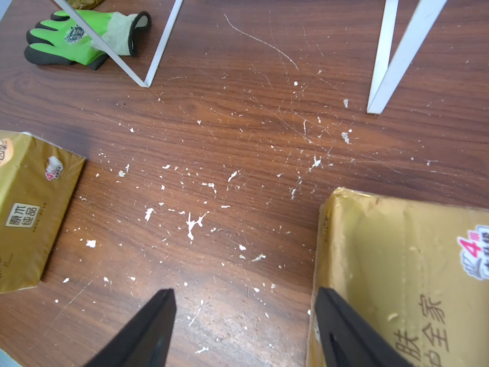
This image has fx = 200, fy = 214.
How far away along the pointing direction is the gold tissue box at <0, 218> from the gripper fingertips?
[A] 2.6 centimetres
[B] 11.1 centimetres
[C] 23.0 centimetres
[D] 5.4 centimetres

[B] 11.1 centimetres

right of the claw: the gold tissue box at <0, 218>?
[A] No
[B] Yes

[A] No

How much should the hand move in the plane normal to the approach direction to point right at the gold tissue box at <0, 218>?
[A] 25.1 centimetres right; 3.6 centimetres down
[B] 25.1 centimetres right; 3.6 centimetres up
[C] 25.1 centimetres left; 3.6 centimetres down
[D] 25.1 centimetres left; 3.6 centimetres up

[C] 25.1 centimetres left; 3.6 centimetres down

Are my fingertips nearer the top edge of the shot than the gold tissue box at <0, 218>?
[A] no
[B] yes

[A] no

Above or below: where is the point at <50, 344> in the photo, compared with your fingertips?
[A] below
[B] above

[A] below

